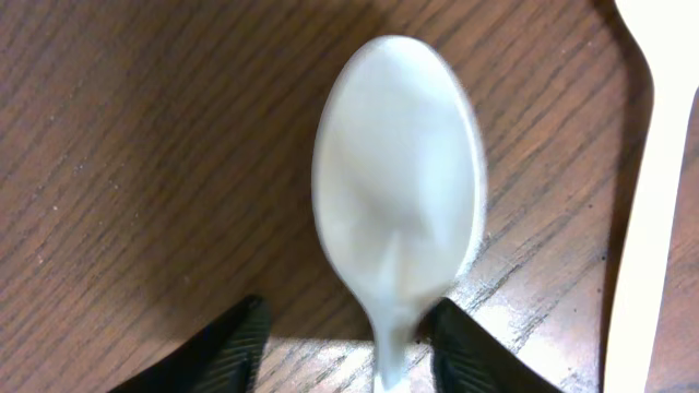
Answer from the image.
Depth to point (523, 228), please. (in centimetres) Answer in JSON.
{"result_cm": 9.1}

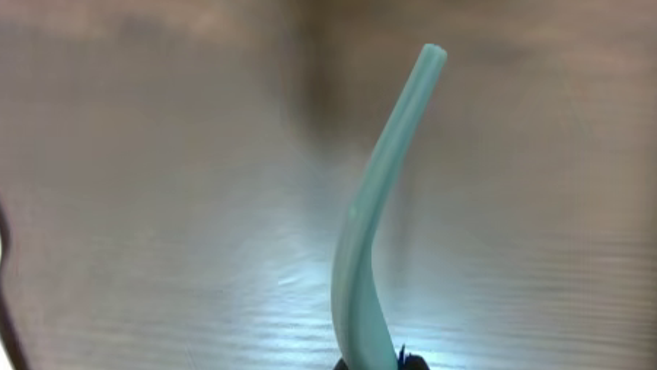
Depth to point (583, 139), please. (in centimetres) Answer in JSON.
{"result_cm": 20.1}

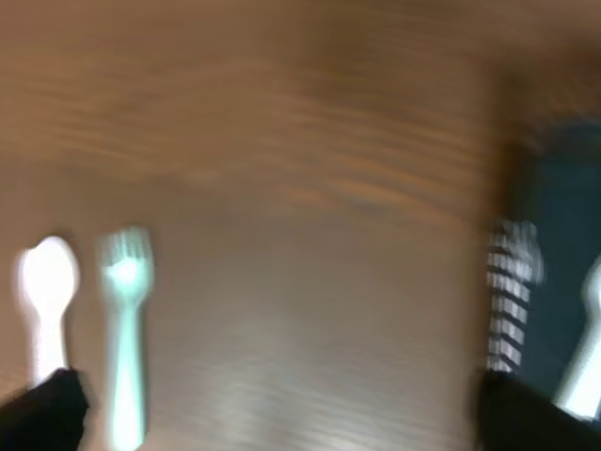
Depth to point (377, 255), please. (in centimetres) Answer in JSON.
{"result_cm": 33.5}

